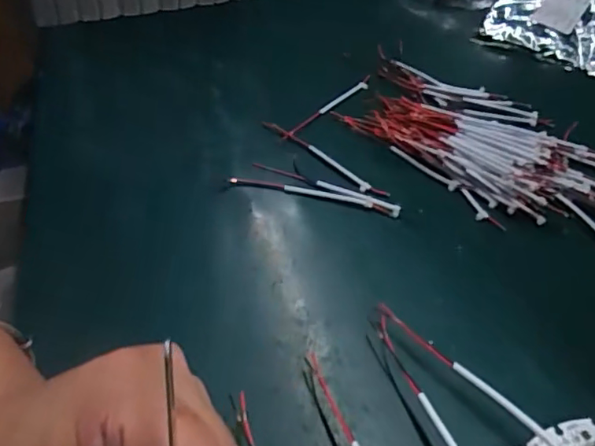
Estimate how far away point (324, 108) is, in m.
0.556
